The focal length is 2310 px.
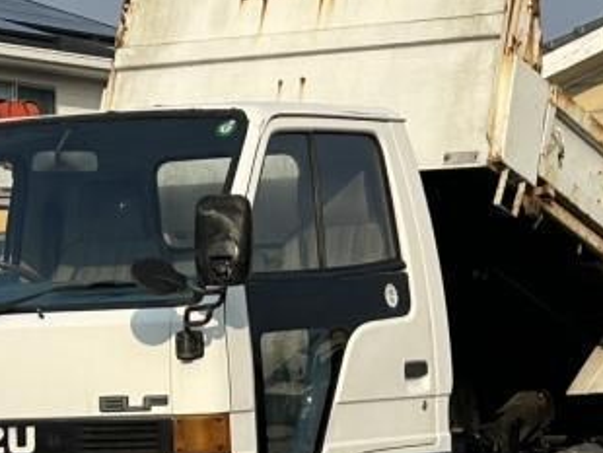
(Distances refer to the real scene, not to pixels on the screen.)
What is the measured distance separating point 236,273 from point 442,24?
2395 millimetres

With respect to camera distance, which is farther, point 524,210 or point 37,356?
point 524,210

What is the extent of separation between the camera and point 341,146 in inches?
342

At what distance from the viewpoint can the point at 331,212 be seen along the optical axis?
856 centimetres

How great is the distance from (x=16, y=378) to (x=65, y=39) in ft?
61.3

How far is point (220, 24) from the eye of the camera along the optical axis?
32.9 ft

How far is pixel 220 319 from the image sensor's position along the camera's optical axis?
7.67 meters

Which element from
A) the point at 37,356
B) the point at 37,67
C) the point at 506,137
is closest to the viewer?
the point at 37,356

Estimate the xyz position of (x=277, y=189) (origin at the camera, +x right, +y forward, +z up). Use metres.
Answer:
(-0.09, 8.32, 0.13)

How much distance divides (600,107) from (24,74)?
8.16m

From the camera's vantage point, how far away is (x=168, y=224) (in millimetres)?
8118

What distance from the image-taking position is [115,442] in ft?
25.3

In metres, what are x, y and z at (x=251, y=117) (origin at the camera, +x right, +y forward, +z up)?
(-0.18, 8.27, 0.39)

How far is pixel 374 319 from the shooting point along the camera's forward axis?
848 cm

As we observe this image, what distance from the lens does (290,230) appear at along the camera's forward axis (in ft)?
27.4

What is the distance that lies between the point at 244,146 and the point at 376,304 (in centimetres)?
82

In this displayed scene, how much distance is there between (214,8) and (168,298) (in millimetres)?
2637

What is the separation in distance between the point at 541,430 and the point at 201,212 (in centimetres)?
360

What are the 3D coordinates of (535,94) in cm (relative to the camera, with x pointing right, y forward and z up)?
(97, 956, 55)

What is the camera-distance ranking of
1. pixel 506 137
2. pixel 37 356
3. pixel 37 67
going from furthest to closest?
pixel 37 67 → pixel 506 137 → pixel 37 356

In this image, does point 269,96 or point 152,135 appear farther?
point 269,96

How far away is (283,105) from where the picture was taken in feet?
27.7

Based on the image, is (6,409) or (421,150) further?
(421,150)
